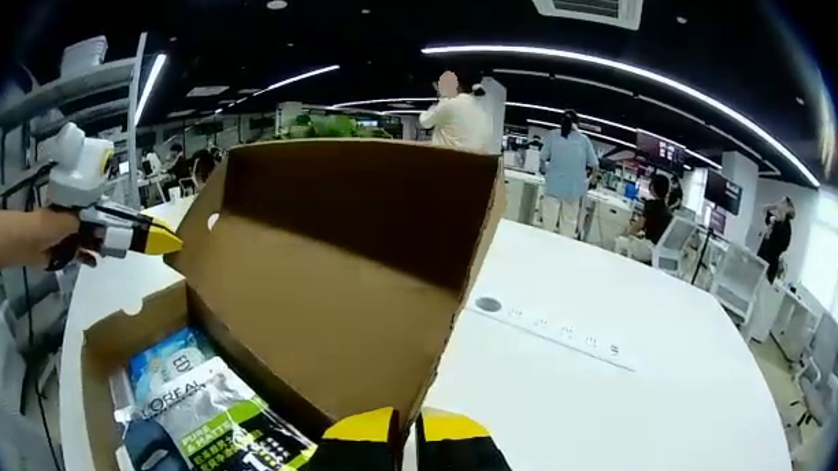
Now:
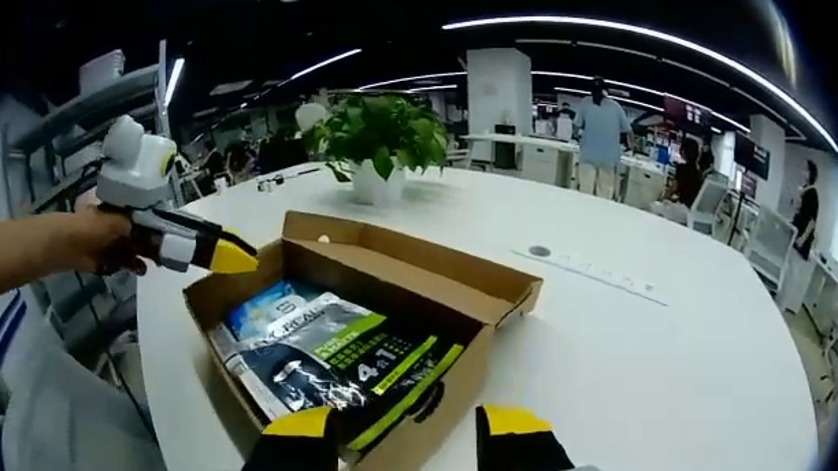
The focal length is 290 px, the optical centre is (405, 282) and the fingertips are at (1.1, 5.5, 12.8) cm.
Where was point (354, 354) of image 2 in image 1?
[220, 455]
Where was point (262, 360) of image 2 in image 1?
[135, 437]
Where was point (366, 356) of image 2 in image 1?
[232, 461]
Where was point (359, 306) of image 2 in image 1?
[244, 382]
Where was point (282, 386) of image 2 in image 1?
out of view
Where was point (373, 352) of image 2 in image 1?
[240, 457]
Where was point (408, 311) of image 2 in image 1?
[285, 407]
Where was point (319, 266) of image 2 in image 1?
[214, 322]
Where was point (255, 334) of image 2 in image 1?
[146, 393]
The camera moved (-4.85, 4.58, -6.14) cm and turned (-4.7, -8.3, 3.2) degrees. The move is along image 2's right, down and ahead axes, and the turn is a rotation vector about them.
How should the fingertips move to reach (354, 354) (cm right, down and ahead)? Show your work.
Match in image 1: (220, 455)
Lens distortion: too large to triangulate
Estimated depth: about 20.9 cm
Right of the camera: about -3.8 cm
Down from the camera: about 5.4 cm
From the fingertips = (right, down, depth) - fingertips = (-3.8, 5.4, 20.9) - (1.1, 5.5, 12.8) = (-4.9, -0.1, 8.1) cm
Between the fingers? no
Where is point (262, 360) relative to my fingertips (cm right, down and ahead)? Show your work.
Match in image 1: (135, 437)
Lens distortion: too large to triangulate
Estimated depth: about 20.5 cm
Right of the camera: about -11.4 cm
Down from the camera: about 6.2 cm
From the fingertips = (right, down, depth) - fingertips = (-11.4, 6.2, 20.5) - (1.1, 5.5, 12.8) = (-12.5, 0.7, 7.7) cm
Between the fingers? no
